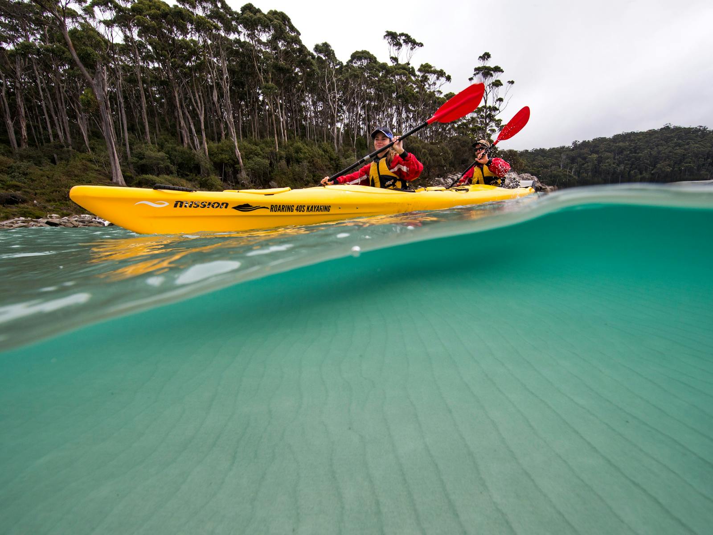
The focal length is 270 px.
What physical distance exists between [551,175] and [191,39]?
1635 inches

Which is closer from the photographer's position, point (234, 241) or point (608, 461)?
point (608, 461)

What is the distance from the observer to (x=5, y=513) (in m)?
1.05

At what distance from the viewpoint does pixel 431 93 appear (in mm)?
37281

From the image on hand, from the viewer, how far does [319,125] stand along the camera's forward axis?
36438mm

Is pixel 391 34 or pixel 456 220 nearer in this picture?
pixel 456 220

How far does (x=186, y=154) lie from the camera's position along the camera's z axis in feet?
71.5

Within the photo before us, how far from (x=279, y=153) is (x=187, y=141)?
8.34 metres

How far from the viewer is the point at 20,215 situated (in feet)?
35.5

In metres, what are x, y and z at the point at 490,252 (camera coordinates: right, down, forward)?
(2.31, -0.26, 4.70)

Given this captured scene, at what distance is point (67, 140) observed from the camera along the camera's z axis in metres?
25.3

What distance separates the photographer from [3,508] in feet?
3.50

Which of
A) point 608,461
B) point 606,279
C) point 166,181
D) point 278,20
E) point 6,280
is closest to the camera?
point 608,461

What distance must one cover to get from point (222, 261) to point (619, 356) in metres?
3.30

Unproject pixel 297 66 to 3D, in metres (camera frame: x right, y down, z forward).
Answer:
(-5.62, -19.26, 26.28)

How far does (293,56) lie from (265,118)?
8550mm

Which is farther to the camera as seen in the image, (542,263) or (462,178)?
(462,178)

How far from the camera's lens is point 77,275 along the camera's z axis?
2363 millimetres

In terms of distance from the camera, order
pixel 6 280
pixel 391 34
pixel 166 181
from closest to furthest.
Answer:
pixel 6 280 < pixel 166 181 < pixel 391 34

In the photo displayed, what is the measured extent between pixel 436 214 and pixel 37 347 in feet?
17.0

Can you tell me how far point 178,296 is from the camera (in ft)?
7.63

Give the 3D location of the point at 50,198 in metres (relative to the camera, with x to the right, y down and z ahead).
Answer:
(-15.35, -3.45, 13.72)

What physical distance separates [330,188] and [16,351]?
4153 millimetres
